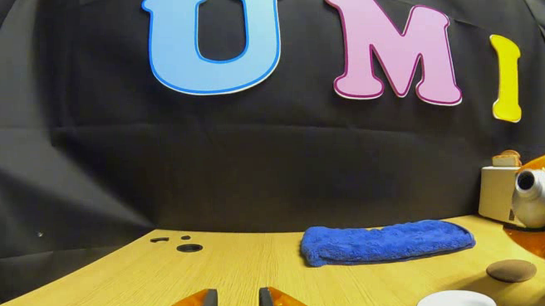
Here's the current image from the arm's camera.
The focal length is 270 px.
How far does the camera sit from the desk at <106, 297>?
9.3 in

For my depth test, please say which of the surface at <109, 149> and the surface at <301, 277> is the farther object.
The surface at <109, 149>

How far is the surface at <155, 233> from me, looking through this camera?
22.3 in

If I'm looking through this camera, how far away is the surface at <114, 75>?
19.9 in

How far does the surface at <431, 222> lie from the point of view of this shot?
20.8 in

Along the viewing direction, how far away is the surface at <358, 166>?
22.7 in

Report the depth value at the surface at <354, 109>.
22.2 in

